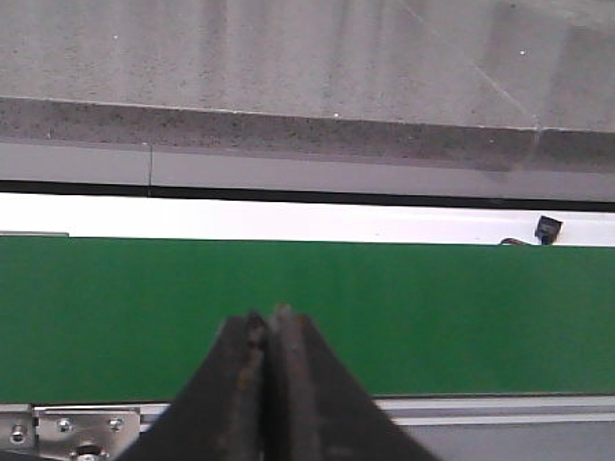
As for the bare belt at (99,319) and point (533,247), the farther away is point (533,247).
The actual distance between the bare belt at (99,319) and point (103,422) is close to 7.1 cm.
The estimated depth of point (547,97) from the camera is 76.0 cm.
Relative to point (103,422), point (333,213) is further back by 32.8 cm.
